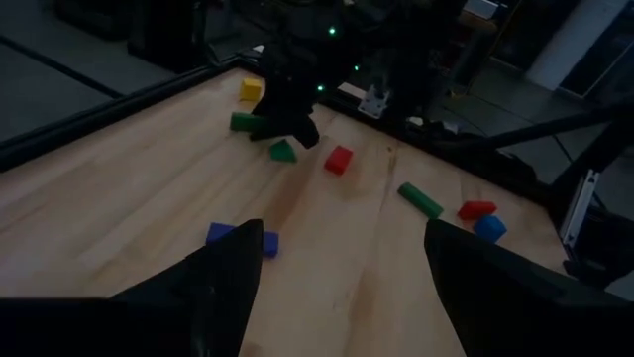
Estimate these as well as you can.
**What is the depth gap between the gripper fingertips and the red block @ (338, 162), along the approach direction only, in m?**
about 0.400 metres

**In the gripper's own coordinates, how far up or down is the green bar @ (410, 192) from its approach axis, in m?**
down: 0.140 metres

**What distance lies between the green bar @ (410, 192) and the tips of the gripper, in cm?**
about 43.4 centimetres

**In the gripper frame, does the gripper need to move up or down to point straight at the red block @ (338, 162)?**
down

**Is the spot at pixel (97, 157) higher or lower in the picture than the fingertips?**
higher

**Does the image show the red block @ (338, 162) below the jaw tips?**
no

